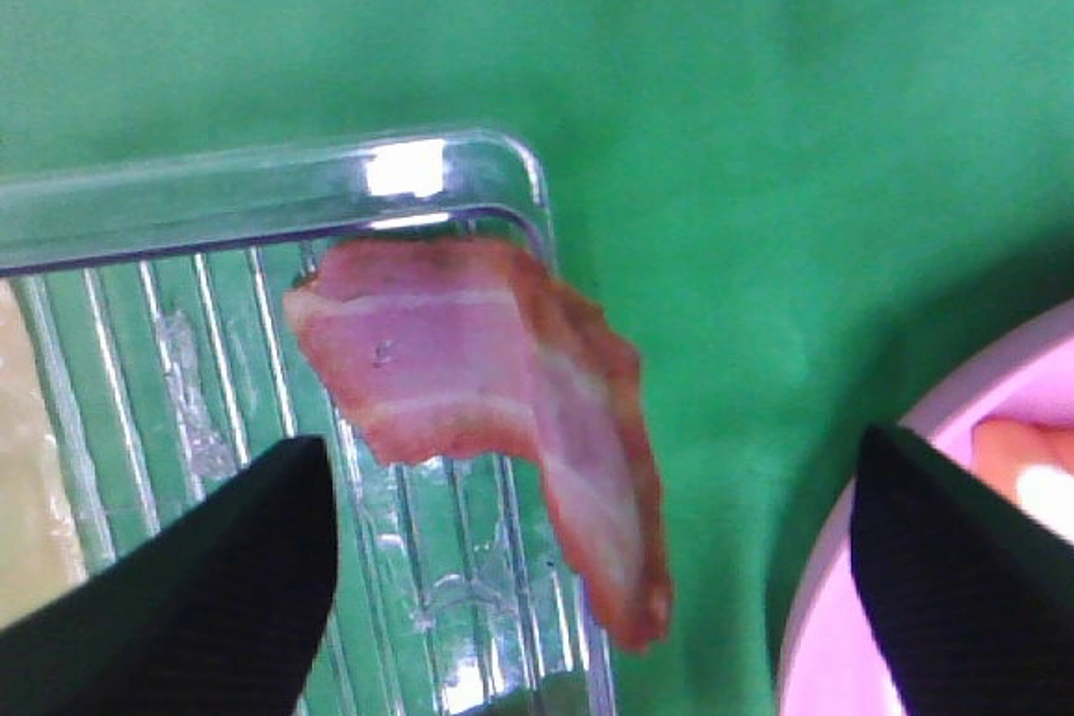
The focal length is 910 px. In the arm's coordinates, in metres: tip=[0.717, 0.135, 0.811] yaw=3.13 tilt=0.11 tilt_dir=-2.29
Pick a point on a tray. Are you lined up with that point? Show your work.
Tray: at (472, 640)
Where the gripper would land: (590, 496)
Error right in the image ~ -0.019 m
Error up in the image ~ -0.081 m
Image right, in the arm's axes = (cos(yaw), sin(yaw)) = (cos(3.13), sin(3.13)) = (-1.000, 0.012)
Image up, in the arm's axes = (-sin(yaw), cos(yaw)) = (-0.012, -1.000)
Move = error right * image right + error up * image up = -0.019 * (-1.000, 0.012) + (-0.081) * (-0.012, -1.000) = (0.020, 0.081) m
Goal = tip + move = (0.717, 0.135) + (0.020, 0.081) = (0.737, 0.216) m
Length of the move = sqrt(0.020**2 + 0.081**2) = 0.083 m
Lined up (within 0.02 m)? 0.083 >= 0.02, so no
